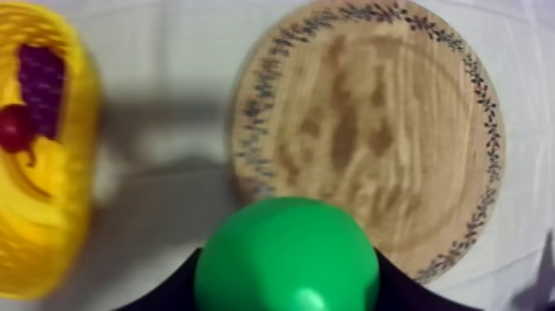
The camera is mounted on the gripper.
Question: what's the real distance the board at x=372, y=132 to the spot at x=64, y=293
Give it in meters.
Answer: 0.326

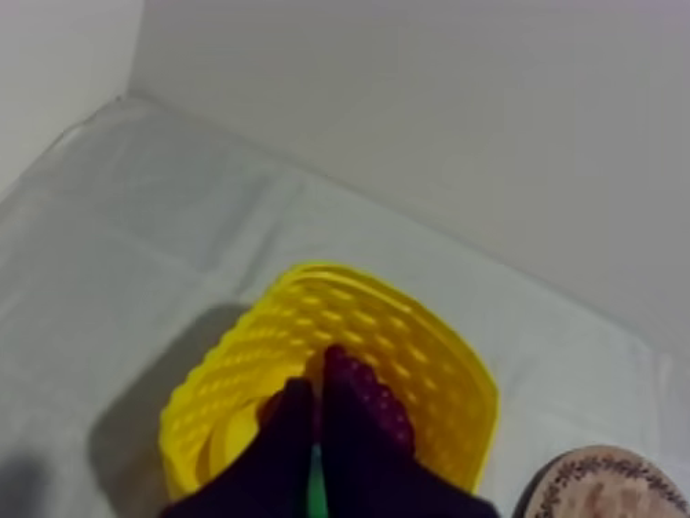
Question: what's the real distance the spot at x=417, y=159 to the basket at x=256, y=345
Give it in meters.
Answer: 0.348

